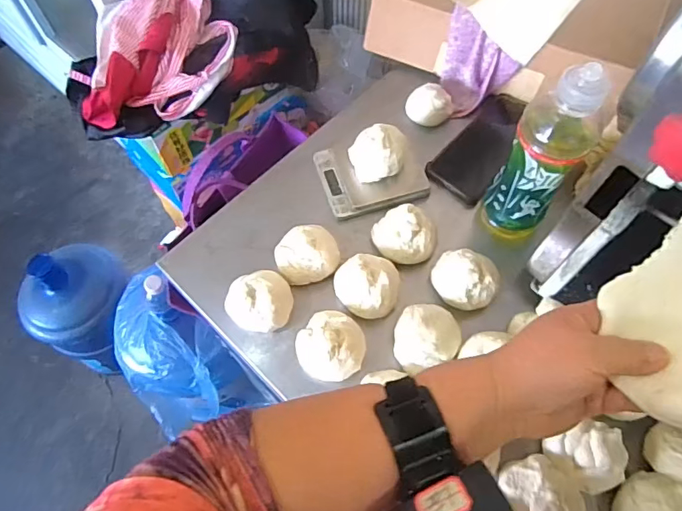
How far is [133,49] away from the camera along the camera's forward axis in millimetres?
809

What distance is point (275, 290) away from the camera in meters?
0.544

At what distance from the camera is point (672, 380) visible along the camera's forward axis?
0.324m

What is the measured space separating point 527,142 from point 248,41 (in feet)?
1.839

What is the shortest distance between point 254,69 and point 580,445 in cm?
74.1

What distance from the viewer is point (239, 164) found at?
2.747ft

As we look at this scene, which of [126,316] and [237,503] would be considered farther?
[126,316]

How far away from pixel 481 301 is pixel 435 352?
0.085 m

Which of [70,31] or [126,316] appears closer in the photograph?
[126,316]

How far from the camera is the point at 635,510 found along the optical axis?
1.530 ft

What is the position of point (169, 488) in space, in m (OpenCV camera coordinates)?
(-0.091, 0.123, 0.259)

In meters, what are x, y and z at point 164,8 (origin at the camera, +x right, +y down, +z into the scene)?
(-0.308, -0.431, 0.852)

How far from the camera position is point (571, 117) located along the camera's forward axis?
0.466 meters

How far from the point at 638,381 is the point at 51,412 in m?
1.448

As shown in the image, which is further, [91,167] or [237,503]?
[91,167]

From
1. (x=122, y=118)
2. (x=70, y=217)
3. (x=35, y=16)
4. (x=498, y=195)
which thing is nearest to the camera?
(x=498, y=195)

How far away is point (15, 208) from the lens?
4.815ft

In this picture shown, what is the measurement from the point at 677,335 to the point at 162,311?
82.5 centimetres

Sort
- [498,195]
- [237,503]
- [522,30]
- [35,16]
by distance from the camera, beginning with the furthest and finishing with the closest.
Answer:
[35,16], [498,195], [522,30], [237,503]

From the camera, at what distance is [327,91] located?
41.47 inches

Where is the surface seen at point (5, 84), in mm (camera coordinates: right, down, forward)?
(-1260, -641, 1795)

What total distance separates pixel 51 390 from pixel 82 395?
0.336ft

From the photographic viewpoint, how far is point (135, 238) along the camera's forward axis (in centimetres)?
163.7
